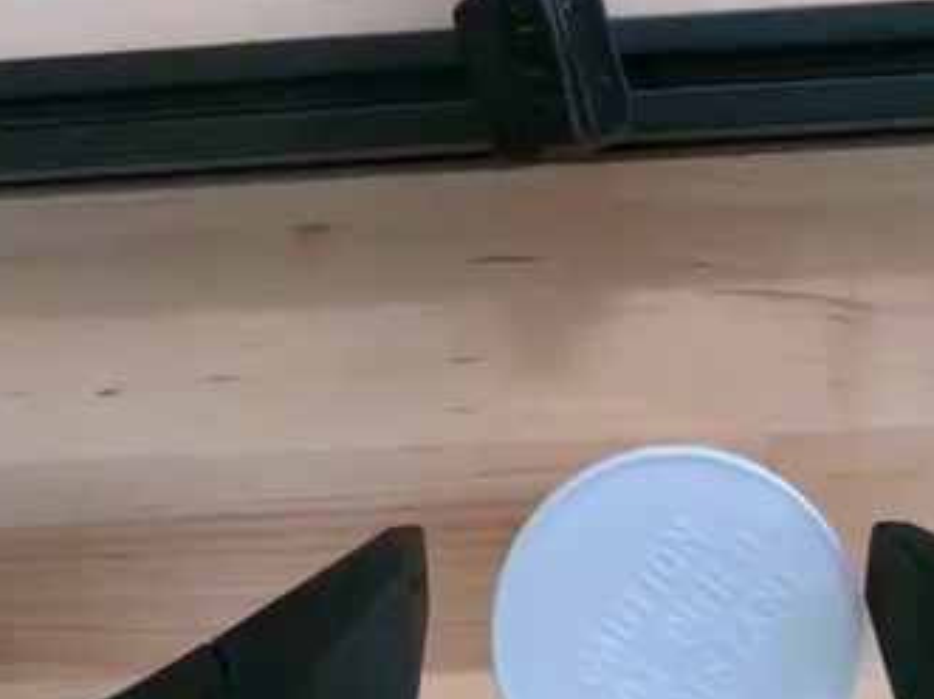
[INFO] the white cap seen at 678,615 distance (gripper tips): 0.7 centimeters.
